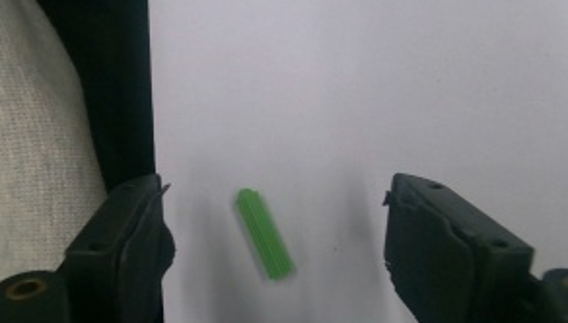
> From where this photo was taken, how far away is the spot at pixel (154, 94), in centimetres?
The camera is 12.6 cm from the spot at pixel (154, 94).
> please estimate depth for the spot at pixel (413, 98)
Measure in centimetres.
Approximately 12.4 cm.
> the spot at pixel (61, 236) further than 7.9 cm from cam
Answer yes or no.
Yes
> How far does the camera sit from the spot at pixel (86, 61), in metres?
I'd say 0.204 m.
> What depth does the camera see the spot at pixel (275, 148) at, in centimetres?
Somewhere near 12.3 cm.
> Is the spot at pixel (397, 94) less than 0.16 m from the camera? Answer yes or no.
Yes
